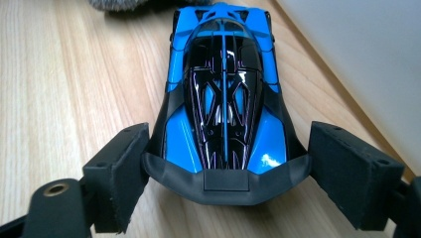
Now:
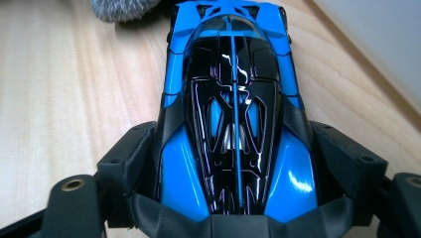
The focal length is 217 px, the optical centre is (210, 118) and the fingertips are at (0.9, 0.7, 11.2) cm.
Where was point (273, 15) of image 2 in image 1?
[260, 18]
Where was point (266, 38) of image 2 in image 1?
[253, 37]
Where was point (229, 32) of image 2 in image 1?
[222, 32]
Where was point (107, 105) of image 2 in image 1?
[94, 91]
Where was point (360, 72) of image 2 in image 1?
[323, 79]
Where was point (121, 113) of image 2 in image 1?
[109, 100]
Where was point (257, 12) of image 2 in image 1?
[247, 16]
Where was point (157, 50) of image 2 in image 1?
[145, 43]
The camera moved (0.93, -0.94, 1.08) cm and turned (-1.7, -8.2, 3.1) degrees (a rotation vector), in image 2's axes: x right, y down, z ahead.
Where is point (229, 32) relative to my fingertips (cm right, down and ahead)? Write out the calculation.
In image 1: (222, 32)
Lens distortion: small
With the camera's turn undone = (222, 32) rotated by (1.7, 8.2, -3.1) degrees = (249, 22)
Disparity in x = 249 − 229 = 20 px
Pixels from centre = 249 − 210 = 39 px
Depth = (focal length × move right − pixels from centre × move ahead) / disparity = (217 × 0.93 − 39 × 1.08) / 20 = (201.81 − 42.12) / 20 = 159.69 / 20 = 8.0 cm
Right of the camera = (x − centre x) × depth / focal length = (229 − 210) × 8.0 / 217 = 0.7 cm
Down from the camera = (y − centre y) × depth / focal length = (32 − 118) × 8.0 / 217 = -3.2 cm
Offset = (right, down, depth) − fingertips = (0.7, -3.2, 8.0) − (0.9, 0.7, 11.2) = (-0.2, -3.9, -3.2) cm
Between the fingers? no
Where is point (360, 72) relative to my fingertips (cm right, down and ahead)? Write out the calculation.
In image 1: (323, 79)
Lens distortion: small
With the camera's turn undone = (323, 79) rotated by (1.7, 8.2, -3.1) degrees = (364, 61)
Disparity in y = 61 − 72 = -11 px
Pixels from centre = 61 − 118 = -57 px
Depth = (focal length × move down − pixels from centre × move ahead) / disparity = (217 × (-0.94) − (-57) × 1.08) / (-11) = (-203.98 − (-61.56)) / (-11) = -142.42 / (-11) = 12.9 cm
Right of the camera ≈ 9.1 cm
Down from the camera ≈ -2.8 cm
Offset = (right, down, depth) − fingertips = (9.1, -2.8, 12.9) − (0.9, 0.7, 11.2) = (8.2, -3.5, 1.7) cm
Between the fingers? no
